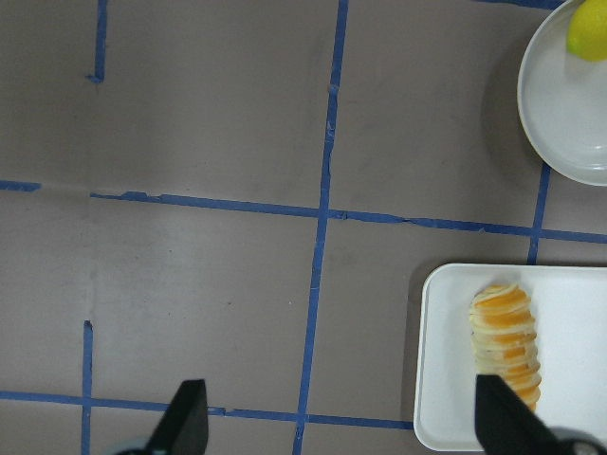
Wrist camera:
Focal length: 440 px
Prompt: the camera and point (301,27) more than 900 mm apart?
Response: No.

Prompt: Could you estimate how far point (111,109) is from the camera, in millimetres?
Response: 454 mm.

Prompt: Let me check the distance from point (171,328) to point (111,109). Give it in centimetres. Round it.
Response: 24 cm.

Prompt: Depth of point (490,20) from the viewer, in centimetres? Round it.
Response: 45 cm.

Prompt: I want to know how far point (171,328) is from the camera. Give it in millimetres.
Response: 488 mm.

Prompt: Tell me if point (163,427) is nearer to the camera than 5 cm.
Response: No.

